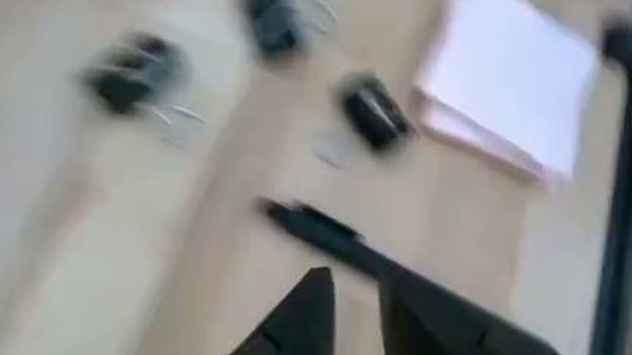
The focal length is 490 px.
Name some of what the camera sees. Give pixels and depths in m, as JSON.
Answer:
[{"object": "thin black pen", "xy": [325, 228], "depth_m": 0.197}]

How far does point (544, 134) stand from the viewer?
23.7 centimetres

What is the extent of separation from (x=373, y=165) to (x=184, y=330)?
10.4 centimetres

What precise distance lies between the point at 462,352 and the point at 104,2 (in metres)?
0.199

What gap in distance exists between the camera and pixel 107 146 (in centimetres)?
18.6

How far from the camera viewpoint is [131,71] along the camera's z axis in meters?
0.193

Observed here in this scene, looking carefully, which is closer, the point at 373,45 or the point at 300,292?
the point at 300,292

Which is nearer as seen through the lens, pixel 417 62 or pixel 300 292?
pixel 300 292

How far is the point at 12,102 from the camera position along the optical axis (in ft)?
0.591

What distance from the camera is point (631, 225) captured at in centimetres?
24.6

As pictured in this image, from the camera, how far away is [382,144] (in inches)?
8.50

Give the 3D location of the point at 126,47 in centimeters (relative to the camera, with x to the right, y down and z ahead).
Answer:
(-7.8, -5.3, 19.9)

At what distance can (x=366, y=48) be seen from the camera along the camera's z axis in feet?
0.761

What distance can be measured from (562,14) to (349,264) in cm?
19.4

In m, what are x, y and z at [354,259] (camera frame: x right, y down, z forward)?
(0.015, 0.034, 0.197)

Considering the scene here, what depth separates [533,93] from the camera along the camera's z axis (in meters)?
0.240

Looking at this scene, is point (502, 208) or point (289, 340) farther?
point (502, 208)

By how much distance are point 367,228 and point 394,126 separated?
47 millimetres
